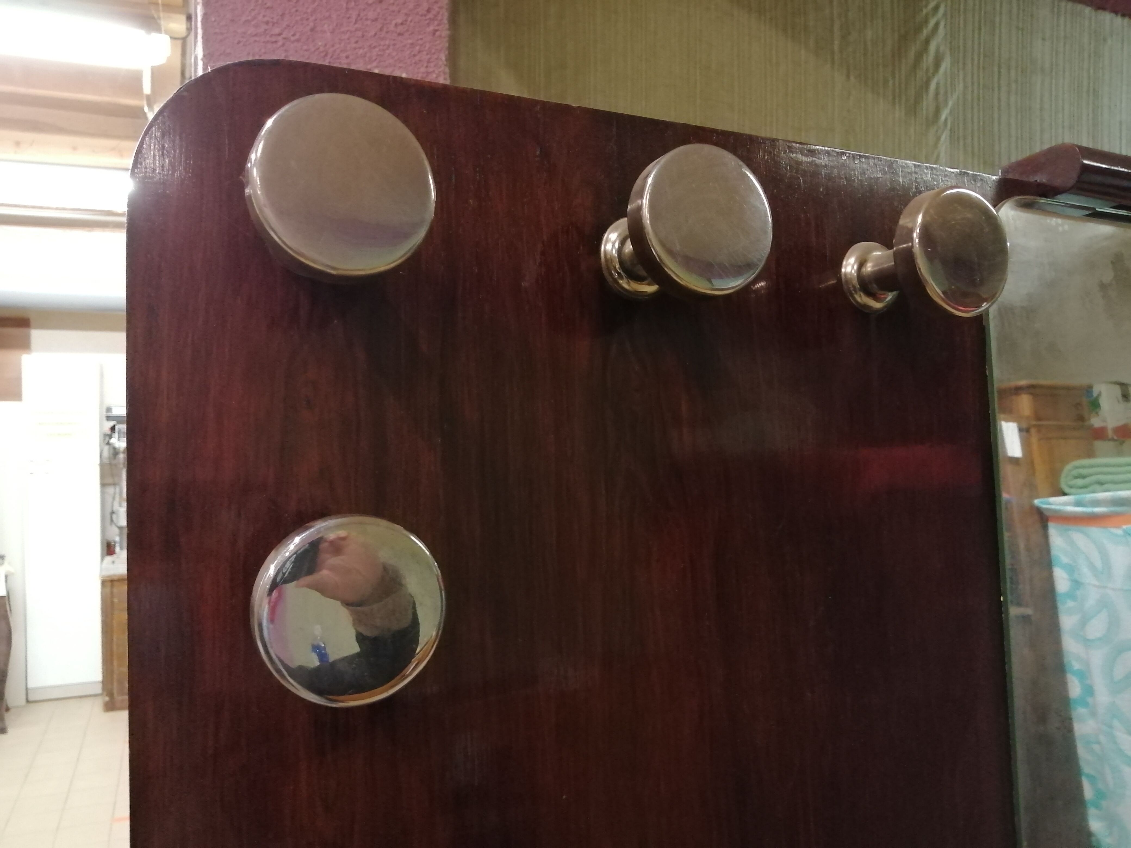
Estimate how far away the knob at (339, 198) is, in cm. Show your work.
Opposite edges: (244, 187), (435, 187)
Real size ≈ 7.0 cm
Size in pixels = 435 − 244 = 191 px
Focal length ≈ 850 px
Depth = focal length × real size / size in pixels = 850 × 7.0 / 191 = 31.2 cm
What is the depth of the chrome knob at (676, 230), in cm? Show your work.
Opposite edges: (602, 239), (771, 238)
Real size ≈ 7.5 cm
Size in pixels = √((771 − 602)² + (239 − 238)²) = 169 px
Depth = focal length × real size / size in pixels = 850 × 7.5 / 169 = 37.7 cm
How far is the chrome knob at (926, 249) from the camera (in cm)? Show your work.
Opposite edges: (842, 261), (1009, 260)
Real size ≈ 8.5 cm
Size in pixels = √((1009 − 842)² + (261 − 260)²) = 167 px
Depth = focal length × real size / size in pixels = 850 × 8.5 / 167 = 43.3 cm
